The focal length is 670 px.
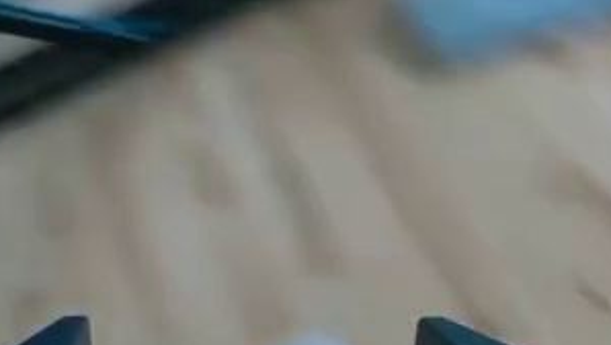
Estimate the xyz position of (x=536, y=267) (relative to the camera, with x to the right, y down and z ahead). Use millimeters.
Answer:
(141, 60, 434)

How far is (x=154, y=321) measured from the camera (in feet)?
1.500

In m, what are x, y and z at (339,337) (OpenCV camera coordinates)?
(0.021, 0.106, 0.430)

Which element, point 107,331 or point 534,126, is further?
point 534,126

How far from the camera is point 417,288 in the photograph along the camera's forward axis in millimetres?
440

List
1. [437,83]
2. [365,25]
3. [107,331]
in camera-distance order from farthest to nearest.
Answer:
[365,25] → [437,83] → [107,331]

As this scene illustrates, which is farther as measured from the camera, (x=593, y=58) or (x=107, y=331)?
(x=593, y=58)

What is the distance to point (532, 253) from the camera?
440 millimetres

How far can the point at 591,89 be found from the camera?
499 millimetres

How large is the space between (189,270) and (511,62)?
0.281m

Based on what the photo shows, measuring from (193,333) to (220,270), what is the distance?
0.050 m

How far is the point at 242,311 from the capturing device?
45.1 cm

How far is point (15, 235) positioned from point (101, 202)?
0.079 meters

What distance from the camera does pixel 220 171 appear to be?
519 mm

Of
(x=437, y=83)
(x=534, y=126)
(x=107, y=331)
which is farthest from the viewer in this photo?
(x=437, y=83)

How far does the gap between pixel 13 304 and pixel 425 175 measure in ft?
1.061

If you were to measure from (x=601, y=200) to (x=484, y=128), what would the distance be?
0.296 ft

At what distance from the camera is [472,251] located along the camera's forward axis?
1.467ft

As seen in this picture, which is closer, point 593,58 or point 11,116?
point 593,58

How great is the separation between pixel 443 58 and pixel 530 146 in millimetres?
101

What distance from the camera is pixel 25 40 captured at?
0.620 meters

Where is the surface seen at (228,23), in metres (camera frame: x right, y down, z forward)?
(-0.070, -0.132, 0.606)

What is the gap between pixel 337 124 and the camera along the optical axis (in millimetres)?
523
